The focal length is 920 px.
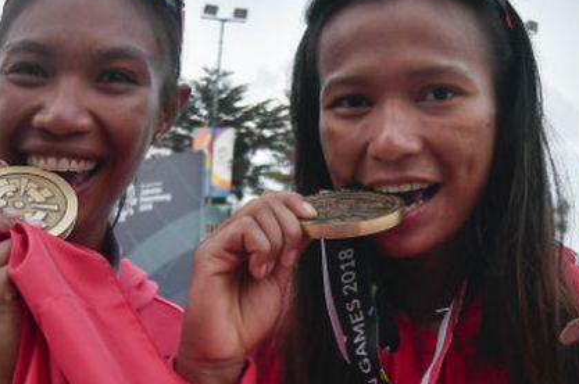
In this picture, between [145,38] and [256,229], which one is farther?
[145,38]

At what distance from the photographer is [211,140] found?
32.4 m

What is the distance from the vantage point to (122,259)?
2.96 m

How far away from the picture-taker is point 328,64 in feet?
7.49

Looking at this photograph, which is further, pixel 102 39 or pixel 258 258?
pixel 102 39

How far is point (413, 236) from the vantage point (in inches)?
84.8

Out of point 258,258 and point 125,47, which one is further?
point 125,47

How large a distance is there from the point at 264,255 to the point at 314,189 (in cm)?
58

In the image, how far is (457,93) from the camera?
2.18 m

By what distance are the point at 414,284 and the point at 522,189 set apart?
0.36 metres

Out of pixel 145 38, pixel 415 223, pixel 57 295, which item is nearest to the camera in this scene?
pixel 57 295

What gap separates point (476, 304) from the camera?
2.31m

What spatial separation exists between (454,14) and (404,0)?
0.13m

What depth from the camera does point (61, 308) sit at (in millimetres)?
1770

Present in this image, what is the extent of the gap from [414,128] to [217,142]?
3041 cm

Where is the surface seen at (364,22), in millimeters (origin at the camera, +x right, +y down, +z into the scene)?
(177, -400, 2220)

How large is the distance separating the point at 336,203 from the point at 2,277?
766 millimetres

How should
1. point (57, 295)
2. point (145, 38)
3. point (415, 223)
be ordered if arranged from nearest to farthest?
point (57, 295) < point (415, 223) < point (145, 38)

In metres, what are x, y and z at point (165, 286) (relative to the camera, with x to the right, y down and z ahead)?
(-2.30, 1.76, 17.11)

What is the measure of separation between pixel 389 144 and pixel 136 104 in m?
0.76

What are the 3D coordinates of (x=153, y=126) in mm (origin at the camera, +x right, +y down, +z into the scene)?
(-389, -186, 2646)

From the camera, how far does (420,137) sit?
212cm

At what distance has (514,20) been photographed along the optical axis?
2.41 metres
